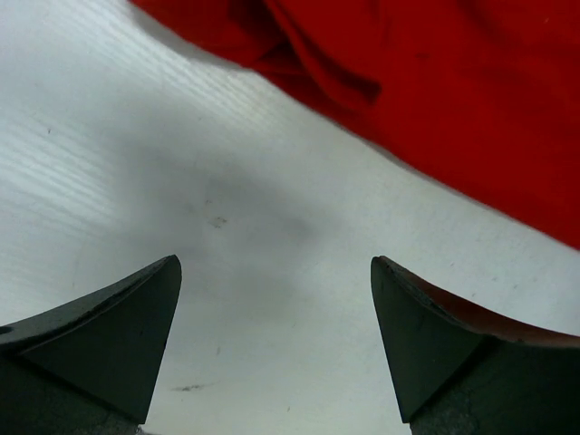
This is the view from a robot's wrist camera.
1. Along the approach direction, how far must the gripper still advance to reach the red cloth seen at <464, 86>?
Something like 102 millimetres.
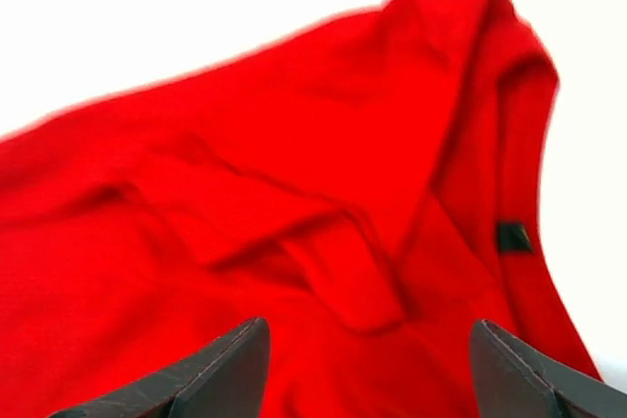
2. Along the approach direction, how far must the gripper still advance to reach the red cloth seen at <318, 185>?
Something like 113 millimetres.
